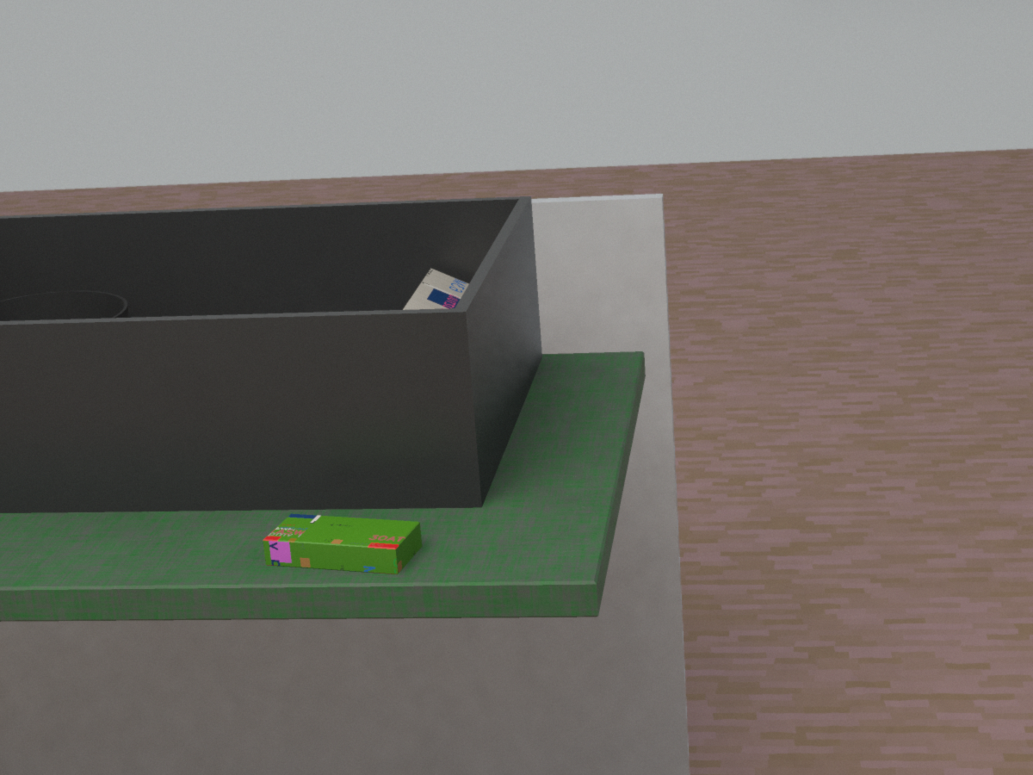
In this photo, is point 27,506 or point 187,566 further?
point 27,506

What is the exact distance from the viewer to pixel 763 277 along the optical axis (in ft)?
15.709

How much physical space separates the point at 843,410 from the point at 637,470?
1.671 metres

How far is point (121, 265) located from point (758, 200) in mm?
3830

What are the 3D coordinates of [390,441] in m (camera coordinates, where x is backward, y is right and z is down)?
(-1.551, -0.104, 0.044)

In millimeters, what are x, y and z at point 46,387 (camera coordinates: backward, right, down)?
(-1579, -395, 0)

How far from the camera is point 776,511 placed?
3349 mm

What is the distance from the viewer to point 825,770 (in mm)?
2504

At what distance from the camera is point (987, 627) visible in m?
2.864

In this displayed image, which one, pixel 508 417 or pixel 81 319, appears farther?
pixel 508 417

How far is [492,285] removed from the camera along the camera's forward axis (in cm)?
163.8

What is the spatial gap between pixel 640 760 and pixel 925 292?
8.078 feet

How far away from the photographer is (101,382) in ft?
5.152

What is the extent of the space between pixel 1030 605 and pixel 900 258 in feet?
6.780

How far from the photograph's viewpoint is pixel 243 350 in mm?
1543

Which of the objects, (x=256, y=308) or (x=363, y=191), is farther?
(x=363, y=191)

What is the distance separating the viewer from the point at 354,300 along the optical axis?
75.99 inches

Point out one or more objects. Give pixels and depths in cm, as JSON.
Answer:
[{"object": "box", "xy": [343, 543], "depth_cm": 145.1}]
